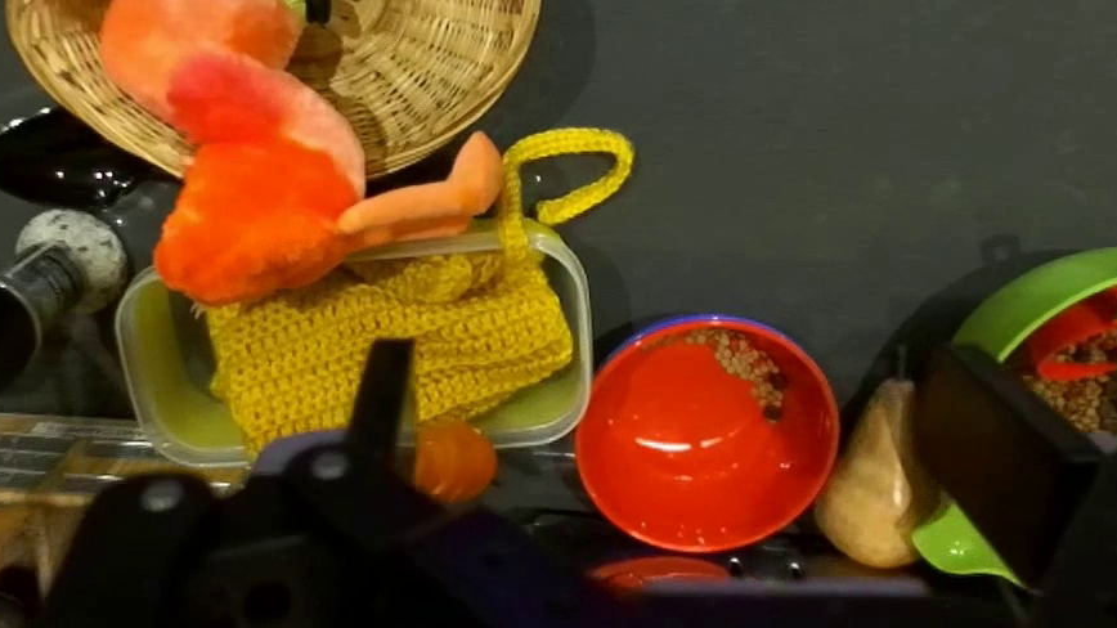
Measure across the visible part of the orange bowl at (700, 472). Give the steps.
Real span ≈ 13.8 cm
Opposite edges: (591, 394), (827, 475)
Apparent span = sqrt((827 - 591)^2 + (475 - 394)^2) = 250 px
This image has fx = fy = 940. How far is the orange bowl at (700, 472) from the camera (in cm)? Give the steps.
Distance from the camera = focal length * real span / apparent span = 940 * 13.8 / 250 = 51.9 cm
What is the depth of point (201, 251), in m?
0.39
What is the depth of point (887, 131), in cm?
49.7
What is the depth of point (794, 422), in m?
0.54
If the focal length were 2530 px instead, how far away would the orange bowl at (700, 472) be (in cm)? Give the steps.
Distance from the camera = focal length * real span / apparent span = 2530 * 13.8 / 250 = 139.7 cm
